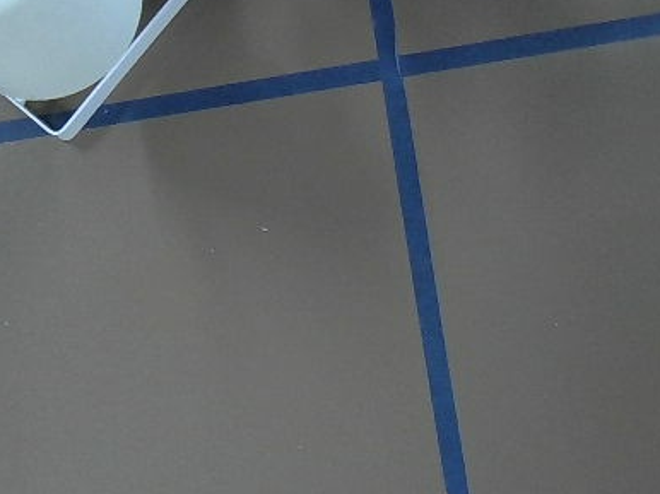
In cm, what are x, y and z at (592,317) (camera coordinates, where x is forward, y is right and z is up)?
(35.9, 11.6, -3.1)

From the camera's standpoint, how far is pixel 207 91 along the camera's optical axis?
0.363 m

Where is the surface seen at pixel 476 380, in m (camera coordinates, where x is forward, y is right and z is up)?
(0.358, 0.065, -0.060)

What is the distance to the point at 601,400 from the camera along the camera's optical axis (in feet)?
1.171

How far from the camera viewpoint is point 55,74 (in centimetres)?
25.8

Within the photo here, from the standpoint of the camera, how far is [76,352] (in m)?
0.358

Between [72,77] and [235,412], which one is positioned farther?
[235,412]

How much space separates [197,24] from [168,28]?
1.4 cm

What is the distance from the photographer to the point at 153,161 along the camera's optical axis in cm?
36.2

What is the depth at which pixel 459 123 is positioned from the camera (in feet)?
1.189

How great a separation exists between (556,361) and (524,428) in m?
0.033

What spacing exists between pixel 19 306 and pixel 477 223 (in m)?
0.212

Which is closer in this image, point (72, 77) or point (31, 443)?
point (72, 77)

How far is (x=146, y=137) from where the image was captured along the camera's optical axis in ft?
1.189

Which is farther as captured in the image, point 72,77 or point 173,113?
point 173,113

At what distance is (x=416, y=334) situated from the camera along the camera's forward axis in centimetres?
35.8

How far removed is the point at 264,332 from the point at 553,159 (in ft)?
0.494

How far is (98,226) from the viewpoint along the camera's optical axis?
361 millimetres

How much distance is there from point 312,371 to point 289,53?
14.5 centimetres

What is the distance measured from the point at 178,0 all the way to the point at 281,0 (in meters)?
0.046

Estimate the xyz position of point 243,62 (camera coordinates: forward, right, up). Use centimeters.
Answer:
(36.4, -4.0, 8.4)
